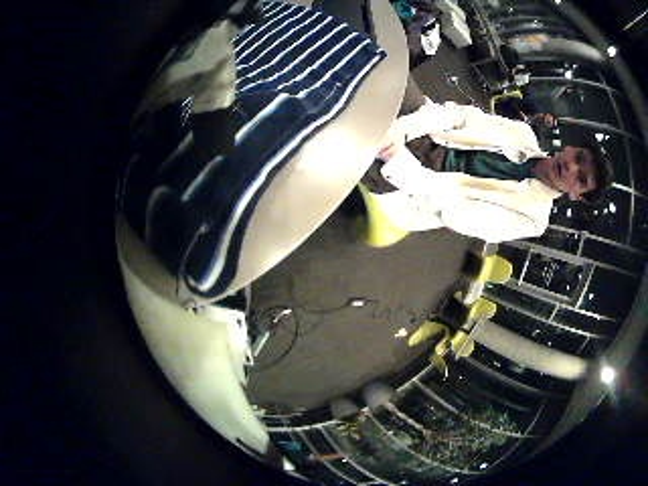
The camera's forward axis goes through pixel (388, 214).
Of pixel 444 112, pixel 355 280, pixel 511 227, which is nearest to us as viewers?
pixel 511 227

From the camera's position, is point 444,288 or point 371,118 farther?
point 444,288

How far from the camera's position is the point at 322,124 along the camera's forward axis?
0.18 meters

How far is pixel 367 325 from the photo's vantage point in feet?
4.35

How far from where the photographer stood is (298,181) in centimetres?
18.0

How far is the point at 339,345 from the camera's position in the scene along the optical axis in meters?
1.15

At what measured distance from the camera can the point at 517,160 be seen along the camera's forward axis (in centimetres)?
40.6

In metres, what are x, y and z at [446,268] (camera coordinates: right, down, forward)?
(0.841, 0.792, 2.067)

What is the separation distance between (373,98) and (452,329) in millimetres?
3303

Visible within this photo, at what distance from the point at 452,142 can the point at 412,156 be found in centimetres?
24.6

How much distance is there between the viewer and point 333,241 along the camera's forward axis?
0.99m

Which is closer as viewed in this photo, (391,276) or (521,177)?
(521,177)

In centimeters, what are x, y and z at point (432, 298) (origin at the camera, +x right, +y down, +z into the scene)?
(63.9, 124.3, 201.1)

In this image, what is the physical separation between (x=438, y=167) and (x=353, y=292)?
114.2cm

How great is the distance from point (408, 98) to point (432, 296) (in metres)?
2.30

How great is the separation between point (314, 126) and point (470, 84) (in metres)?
3.06

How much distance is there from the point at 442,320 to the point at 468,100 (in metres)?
3.66

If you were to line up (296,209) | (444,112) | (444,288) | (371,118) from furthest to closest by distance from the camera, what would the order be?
(444,288), (444,112), (371,118), (296,209)

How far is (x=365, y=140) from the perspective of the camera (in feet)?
0.76

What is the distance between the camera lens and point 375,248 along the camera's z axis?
122.3cm

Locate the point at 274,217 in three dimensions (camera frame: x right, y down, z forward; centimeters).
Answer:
(-14.8, 0.5, 16.8)

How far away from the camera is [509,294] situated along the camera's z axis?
263.7 cm
